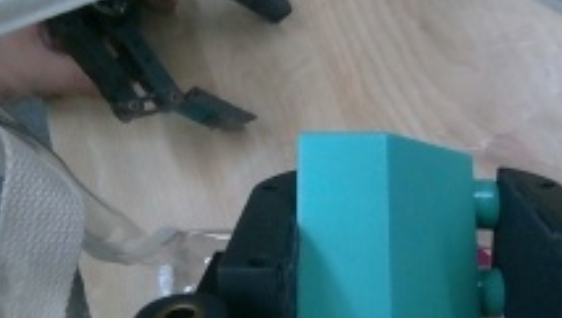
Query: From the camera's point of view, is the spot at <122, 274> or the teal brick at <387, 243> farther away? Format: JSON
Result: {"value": "spot at <122, 274>"}
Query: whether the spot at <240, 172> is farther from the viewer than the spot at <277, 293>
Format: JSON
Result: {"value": true}
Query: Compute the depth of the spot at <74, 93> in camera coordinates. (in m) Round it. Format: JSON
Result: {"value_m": 0.37}
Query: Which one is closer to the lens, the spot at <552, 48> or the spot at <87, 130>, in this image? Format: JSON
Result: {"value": "spot at <552, 48>"}
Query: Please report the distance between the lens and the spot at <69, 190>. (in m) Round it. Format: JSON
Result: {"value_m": 0.19}
